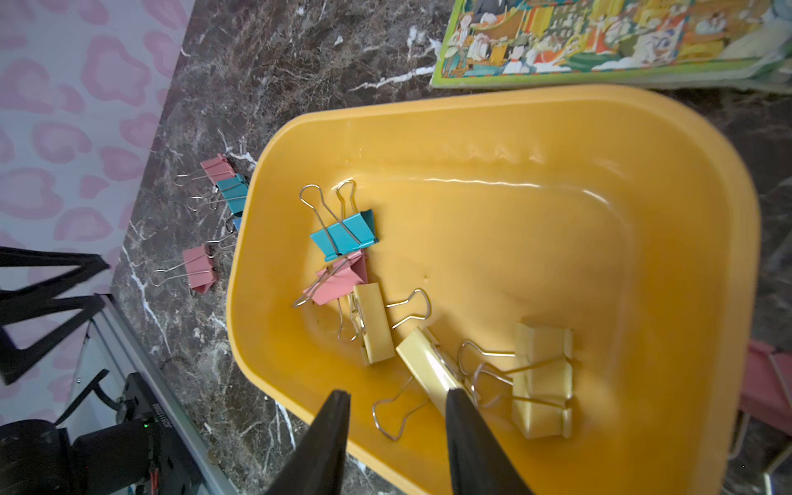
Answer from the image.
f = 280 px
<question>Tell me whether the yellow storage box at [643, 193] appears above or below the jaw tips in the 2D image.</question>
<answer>Above.</answer>
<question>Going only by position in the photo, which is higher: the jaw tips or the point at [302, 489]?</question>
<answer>The jaw tips.</answer>
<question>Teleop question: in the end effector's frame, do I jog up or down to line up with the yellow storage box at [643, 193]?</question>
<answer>Up.</answer>
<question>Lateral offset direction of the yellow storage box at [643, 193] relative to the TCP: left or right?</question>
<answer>Right.</answer>
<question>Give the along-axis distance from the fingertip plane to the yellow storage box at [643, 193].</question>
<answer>6.0 centimetres.</answer>
